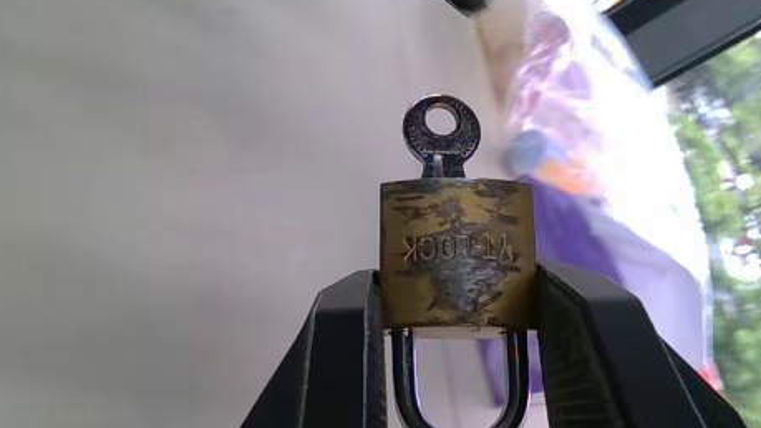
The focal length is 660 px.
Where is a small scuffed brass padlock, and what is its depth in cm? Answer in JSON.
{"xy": [456, 233], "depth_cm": 10.0}
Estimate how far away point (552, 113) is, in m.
0.448
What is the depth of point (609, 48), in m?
0.541
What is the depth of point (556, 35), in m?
0.480
